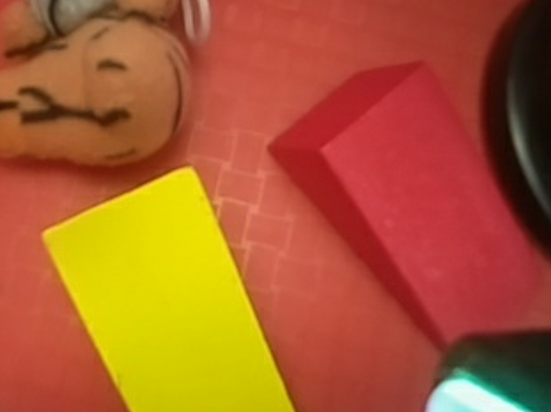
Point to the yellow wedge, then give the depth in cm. (174, 331), 11.1 cm
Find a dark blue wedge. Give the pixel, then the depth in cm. This image doesn't seem to have a dark blue wedge in it.
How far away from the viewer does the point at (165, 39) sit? 10.6 cm
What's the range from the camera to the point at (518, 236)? 13.5 cm
